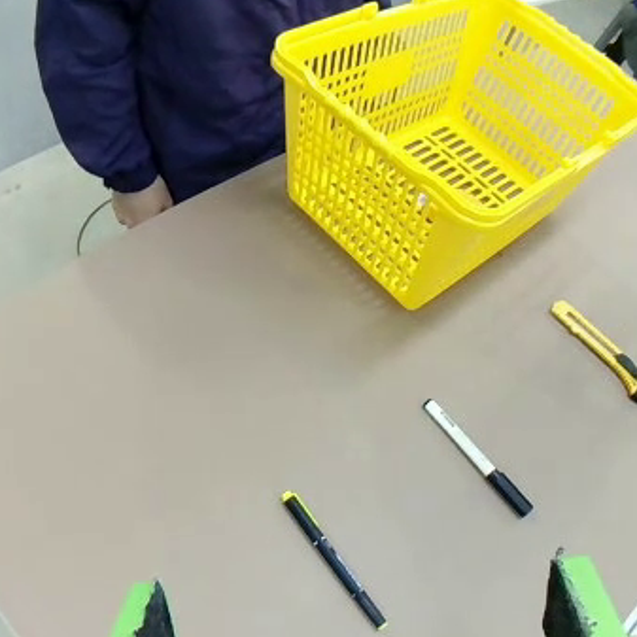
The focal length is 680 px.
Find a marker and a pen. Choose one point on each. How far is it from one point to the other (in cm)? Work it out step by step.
Marker: at (481, 456), depth ≈ 59.8 cm
Pen: at (335, 560), depth ≈ 52.7 cm
Offset across the image ≈ 15.2 cm
Depth offset = 59.8 − 52.7 = 7.1 cm
Total distance = √(offset across the image² + depth offset²) = √(15.2² + 7.1²) = 16.8 cm
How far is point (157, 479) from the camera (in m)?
0.541
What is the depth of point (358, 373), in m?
0.624
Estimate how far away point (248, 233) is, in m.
0.680
